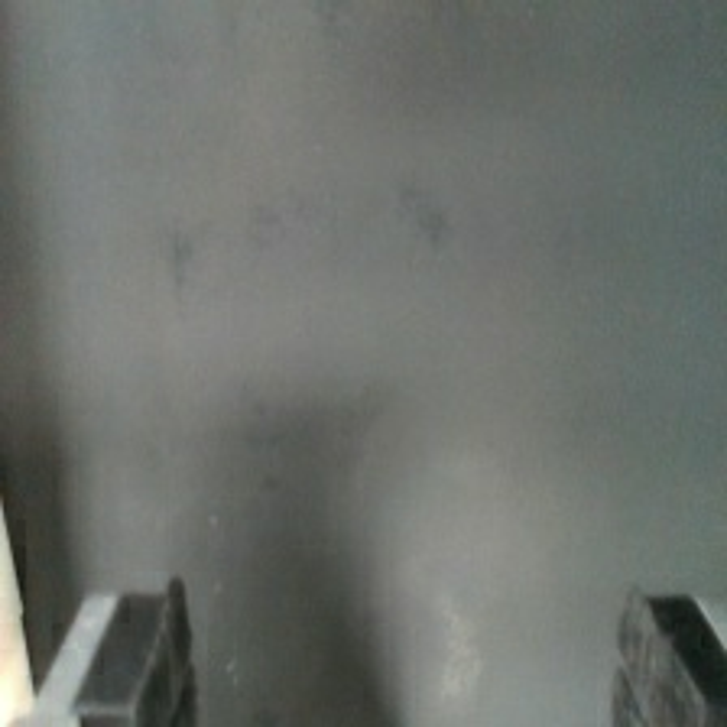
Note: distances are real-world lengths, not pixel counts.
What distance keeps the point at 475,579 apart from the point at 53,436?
0.122 metres

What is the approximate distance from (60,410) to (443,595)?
11.2 centimetres

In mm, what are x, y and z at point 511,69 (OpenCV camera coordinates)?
(37, -42, 133)

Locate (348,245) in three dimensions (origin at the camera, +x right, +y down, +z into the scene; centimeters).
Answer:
(-0.5, -1.7, 13.6)

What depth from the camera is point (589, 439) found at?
0.510 ft

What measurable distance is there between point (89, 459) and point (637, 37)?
15.9cm

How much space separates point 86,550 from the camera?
143 mm

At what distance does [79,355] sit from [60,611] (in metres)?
0.044

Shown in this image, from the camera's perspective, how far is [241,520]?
0.482 ft

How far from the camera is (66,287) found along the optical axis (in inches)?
5.11

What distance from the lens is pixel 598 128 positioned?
0.455 ft

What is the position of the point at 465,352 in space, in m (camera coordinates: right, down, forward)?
(0.028, -0.001, 0.146)

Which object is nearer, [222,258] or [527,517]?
[222,258]

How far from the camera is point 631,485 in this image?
0.525 feet

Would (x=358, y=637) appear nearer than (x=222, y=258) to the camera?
No

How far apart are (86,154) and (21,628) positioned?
0.077 m

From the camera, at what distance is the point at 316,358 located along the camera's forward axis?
141mm

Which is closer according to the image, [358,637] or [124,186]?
[124,186]

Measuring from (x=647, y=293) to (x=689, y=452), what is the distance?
3.5 cm

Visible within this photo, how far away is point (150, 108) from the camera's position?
12.5cm

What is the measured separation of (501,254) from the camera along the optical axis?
0.142 metres
